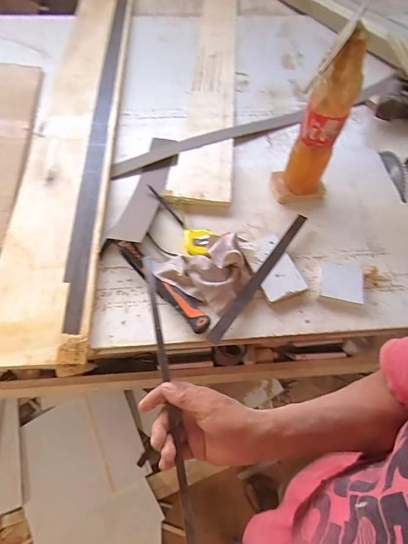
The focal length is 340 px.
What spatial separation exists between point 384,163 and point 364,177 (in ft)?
0.261

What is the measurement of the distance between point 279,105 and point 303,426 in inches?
33.31

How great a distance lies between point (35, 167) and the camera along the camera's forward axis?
75.9cm

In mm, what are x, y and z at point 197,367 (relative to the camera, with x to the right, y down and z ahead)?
(-15, 214, 774)

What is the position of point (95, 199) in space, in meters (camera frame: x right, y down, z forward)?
(-0.224, -0.148, 0.708)

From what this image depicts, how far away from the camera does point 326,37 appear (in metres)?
1.136

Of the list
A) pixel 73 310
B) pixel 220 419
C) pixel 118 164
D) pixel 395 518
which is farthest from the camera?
pixel 118 164

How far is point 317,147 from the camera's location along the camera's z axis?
650mm

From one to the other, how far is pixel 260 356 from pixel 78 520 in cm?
78.0

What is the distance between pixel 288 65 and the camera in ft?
3.636

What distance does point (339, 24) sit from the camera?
3.744 feet

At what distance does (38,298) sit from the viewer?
0.600 meters

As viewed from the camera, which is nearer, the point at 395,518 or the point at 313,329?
the point at 395,518

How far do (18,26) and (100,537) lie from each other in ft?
5.304

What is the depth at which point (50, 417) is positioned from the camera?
44.02 inches

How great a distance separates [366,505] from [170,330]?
0.382 m

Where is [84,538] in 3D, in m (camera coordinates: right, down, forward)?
(-0.353, 0.784, 1.012)

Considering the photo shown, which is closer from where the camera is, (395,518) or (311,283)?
(395,518)

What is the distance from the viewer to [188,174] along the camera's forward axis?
76.5cm

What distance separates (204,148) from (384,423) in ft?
2.209

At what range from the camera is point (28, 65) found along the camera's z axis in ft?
3.257

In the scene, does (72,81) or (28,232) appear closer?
(28,232)

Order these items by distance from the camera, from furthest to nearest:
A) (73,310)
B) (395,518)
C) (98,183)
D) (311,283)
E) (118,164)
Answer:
(118,164) → (98,183) → (311,283) → (73,310) → (395,518)
